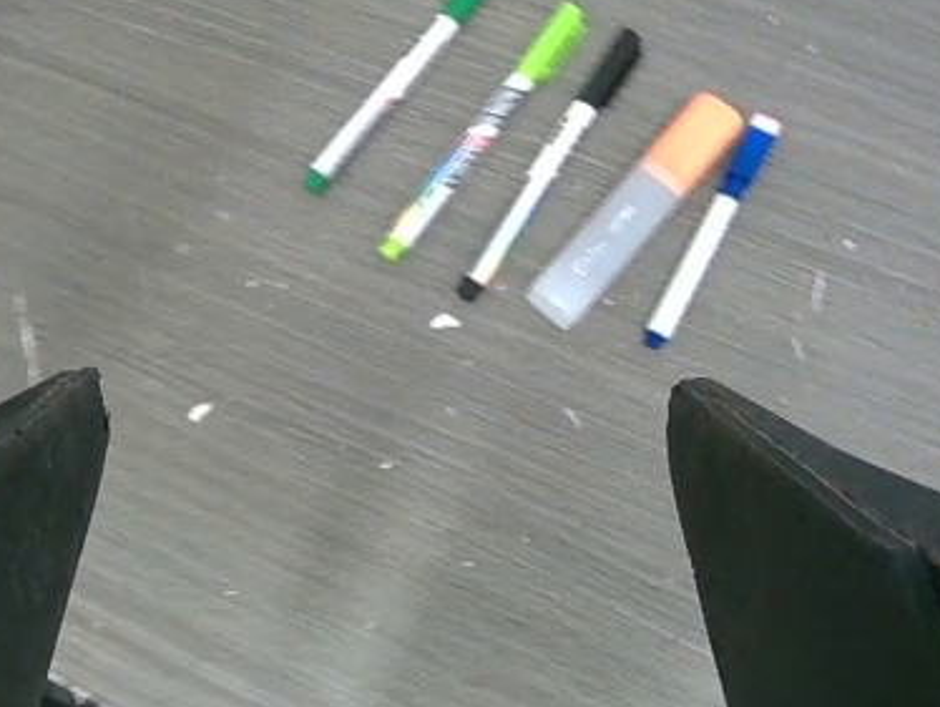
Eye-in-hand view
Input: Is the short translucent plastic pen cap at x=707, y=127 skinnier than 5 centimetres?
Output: yep
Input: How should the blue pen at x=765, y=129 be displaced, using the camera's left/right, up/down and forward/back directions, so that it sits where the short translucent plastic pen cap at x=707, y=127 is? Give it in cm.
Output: 2.5 centimetres left, 0.0 centimetres up and 0.3 centimetres back
